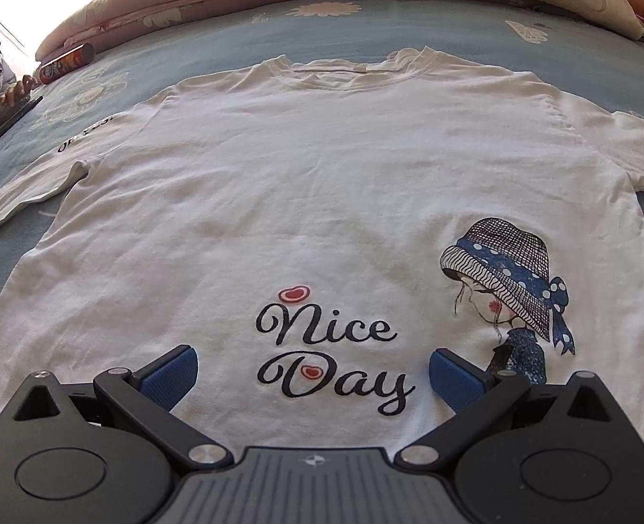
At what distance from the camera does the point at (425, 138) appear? 24.9 cm from the camera.
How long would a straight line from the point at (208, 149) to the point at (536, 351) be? 27.7 cm or so.
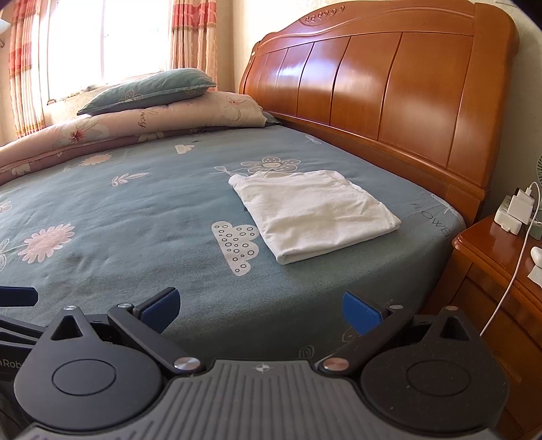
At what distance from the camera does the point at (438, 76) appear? 43.8 cm from the camera.
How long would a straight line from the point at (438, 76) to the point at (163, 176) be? 78.5 cm or so.
